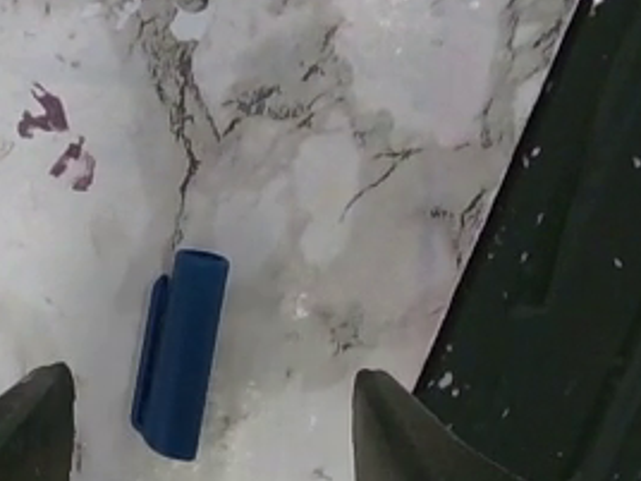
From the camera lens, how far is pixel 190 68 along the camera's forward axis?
7.25 inches

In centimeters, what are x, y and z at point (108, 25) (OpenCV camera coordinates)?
(-4.1, -4.1, 18.0)

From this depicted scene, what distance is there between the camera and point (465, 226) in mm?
201

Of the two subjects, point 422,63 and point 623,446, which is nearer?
point 422,63

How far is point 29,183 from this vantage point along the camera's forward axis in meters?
0.18

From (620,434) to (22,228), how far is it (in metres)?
0.14

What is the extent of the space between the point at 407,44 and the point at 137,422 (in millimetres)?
95

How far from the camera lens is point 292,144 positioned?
19.1 centimetres

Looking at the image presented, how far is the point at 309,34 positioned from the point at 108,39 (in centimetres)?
4.0

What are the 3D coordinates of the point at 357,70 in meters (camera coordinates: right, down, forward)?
(0.007, -0.034, 0.191)

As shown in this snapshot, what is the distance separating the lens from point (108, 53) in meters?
0.18

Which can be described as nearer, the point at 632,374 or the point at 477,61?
the point at 477,61

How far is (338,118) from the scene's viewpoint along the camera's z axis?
192 millimetres

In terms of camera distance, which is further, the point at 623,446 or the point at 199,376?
the point at 623,446

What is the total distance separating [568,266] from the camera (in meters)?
0.21

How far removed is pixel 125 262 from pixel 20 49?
0.05m

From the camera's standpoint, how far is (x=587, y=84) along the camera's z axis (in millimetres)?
203

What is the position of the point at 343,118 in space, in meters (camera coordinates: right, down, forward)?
(0.004, -0.025, 0.192)

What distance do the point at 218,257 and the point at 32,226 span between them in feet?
0.12

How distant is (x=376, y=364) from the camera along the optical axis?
0.666 feet

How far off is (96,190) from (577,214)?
10.3 centimetres
